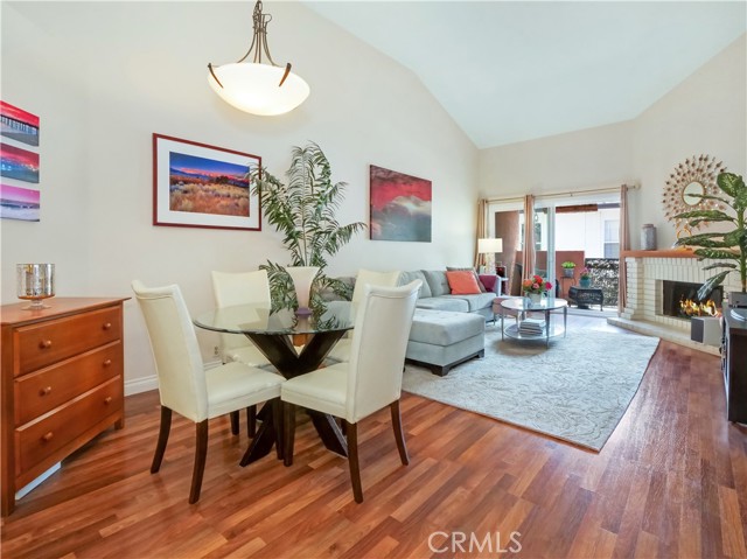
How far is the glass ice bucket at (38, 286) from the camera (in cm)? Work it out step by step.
Edges: (35, 263), (35, 309)
Actual span ~ 23.4 cm
Span in pixels = 309 - 263 = 46 px
Focal length ~ 370 px
Depth = focal length * actual span / span in pixels = 370 * 23.4 / 46 = 188.2 cm
